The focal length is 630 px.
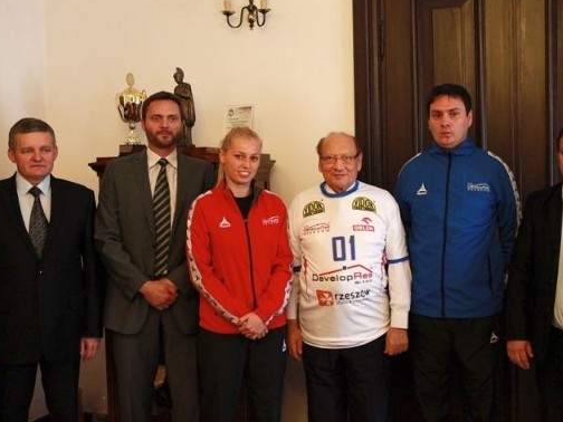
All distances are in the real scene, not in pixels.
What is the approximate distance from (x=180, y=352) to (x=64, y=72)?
177 centimetres

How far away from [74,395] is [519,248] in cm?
183

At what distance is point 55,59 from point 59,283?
1.49 metres

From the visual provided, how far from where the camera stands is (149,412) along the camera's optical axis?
2.58 metres

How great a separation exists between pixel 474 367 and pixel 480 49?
135 centimetres

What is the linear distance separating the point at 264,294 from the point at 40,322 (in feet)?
2.87

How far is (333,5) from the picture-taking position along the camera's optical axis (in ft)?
9.53

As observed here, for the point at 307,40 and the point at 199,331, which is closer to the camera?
the point at 199,331

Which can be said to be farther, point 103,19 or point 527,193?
point 103,19

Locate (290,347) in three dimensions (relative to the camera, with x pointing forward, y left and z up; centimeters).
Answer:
(248, -4, -54)

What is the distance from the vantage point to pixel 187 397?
8.18 ft

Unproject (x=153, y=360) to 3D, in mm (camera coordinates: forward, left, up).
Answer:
(2530, 509, -595)

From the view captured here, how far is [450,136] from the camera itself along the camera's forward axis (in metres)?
2.36

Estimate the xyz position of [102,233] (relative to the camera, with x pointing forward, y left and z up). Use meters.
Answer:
(2.51, 0.70, -0.09)

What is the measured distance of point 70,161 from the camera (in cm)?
343

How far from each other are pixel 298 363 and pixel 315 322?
0.74 meters

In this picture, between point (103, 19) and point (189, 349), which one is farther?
point (103, 19)

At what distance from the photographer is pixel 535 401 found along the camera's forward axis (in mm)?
2670

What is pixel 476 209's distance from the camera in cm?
233

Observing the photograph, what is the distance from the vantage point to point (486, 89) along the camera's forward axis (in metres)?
2.71

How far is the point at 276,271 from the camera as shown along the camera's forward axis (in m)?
2.36
